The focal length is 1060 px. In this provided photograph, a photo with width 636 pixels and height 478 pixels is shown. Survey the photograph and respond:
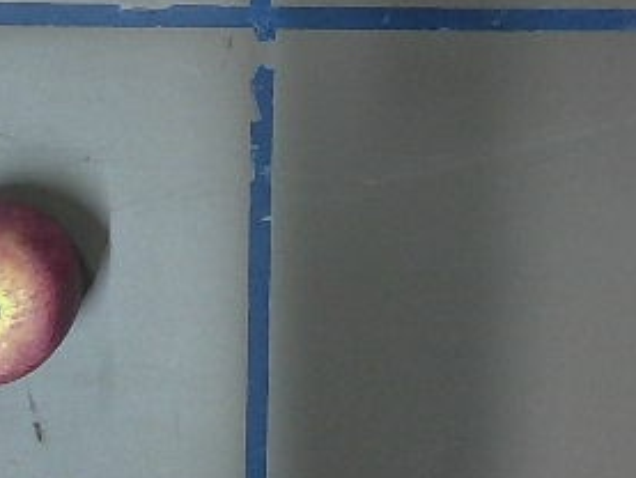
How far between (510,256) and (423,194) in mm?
49

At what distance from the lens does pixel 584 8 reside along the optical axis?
470 millimetres

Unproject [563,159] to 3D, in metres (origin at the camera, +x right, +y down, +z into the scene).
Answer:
(0.110, -0.036, 0.485)

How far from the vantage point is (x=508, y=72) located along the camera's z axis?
474 mm

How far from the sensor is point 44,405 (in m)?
0.498

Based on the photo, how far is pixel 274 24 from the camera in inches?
18.23

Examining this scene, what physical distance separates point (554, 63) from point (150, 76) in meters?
0.179

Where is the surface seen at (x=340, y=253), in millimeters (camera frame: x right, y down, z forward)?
(10, 7, 489)

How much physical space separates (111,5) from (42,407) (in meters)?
0.189

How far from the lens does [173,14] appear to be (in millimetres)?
459

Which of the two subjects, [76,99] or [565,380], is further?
[565,380]

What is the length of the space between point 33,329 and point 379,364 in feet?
0.534

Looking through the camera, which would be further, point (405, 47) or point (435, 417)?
point (435, 417)

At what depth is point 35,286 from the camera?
0.425m

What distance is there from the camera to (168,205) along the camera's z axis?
479 mm

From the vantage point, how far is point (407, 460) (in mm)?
515

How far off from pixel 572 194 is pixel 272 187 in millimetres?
135

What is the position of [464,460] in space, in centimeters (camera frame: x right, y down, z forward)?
(6.8, 10.3, 51.6)

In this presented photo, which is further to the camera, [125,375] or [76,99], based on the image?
[125,375]

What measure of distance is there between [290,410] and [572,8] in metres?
0.223

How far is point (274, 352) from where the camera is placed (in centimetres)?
49.9
